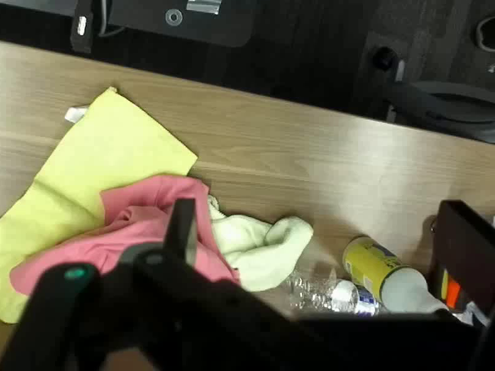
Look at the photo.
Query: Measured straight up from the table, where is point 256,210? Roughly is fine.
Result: Approx. 0.00 meters.
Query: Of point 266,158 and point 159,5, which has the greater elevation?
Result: Point 159,5.
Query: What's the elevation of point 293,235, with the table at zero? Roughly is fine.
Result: Approx. 0.04 meters.
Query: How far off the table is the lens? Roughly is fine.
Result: Approx. 0.60 meters.
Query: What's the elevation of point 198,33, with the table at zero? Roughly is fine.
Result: Approx. 0.05 meters.
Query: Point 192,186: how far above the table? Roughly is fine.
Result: Approx. 0.03 meters.
